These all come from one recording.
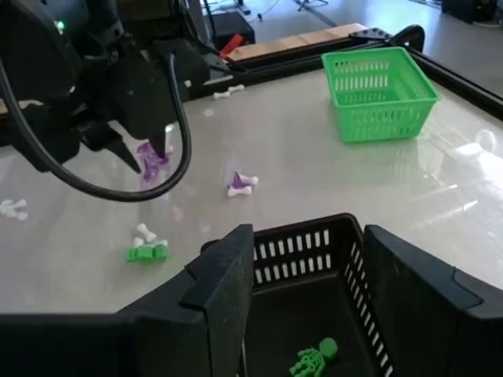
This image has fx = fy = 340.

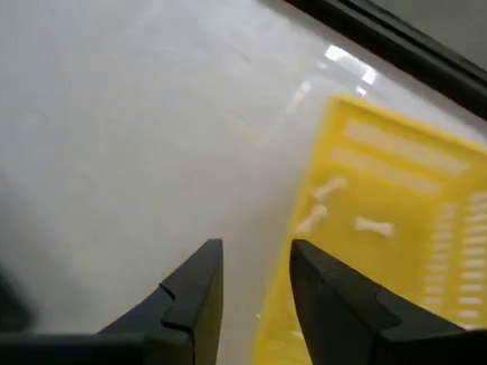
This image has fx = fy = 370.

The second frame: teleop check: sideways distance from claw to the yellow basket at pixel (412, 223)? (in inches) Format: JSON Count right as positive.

{"right_in": 4.3}

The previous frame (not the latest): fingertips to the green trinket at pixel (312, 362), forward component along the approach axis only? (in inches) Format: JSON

{"result_in": 2.6}

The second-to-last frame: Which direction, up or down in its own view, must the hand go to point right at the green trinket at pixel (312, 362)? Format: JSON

{"result": "down"}

